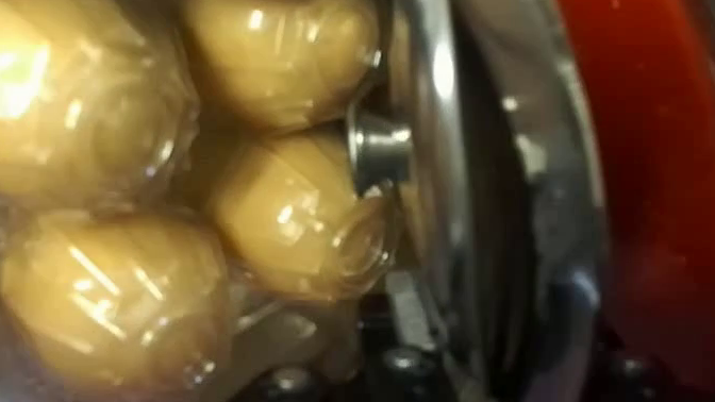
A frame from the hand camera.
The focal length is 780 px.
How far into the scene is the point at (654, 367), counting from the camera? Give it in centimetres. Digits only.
12.9
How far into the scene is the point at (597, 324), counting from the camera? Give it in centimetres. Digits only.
12.0
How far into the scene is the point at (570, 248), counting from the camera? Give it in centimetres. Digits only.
11.5
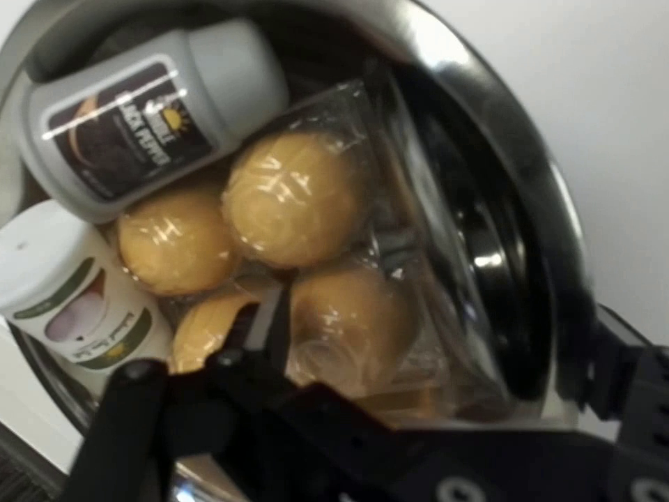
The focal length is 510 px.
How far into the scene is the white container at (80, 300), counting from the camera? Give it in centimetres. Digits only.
16.4
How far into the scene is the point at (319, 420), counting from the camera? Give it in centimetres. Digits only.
8.9
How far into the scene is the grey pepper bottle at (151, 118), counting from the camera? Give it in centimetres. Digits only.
13.8
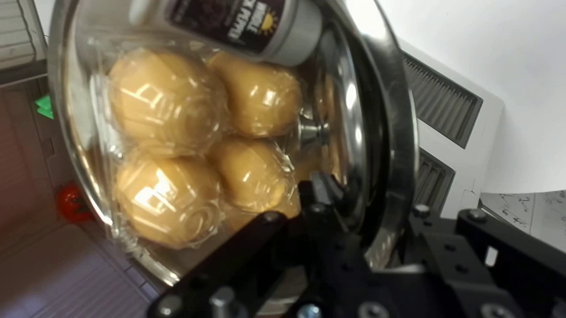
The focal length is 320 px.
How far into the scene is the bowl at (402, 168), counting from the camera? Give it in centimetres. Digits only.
12.1
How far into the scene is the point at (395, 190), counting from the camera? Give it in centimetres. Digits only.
12.4
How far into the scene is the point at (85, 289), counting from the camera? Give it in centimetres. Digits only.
43.0
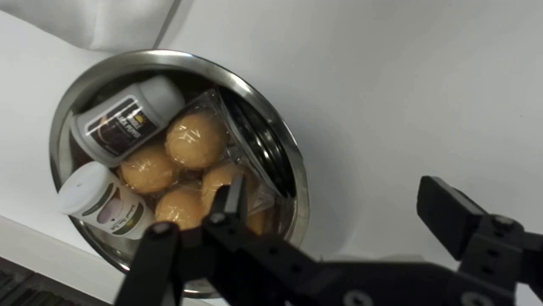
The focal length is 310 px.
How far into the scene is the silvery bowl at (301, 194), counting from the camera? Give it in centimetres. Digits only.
21.6
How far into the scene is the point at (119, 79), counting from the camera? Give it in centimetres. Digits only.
22.1
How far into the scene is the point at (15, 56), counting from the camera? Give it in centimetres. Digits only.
30.2
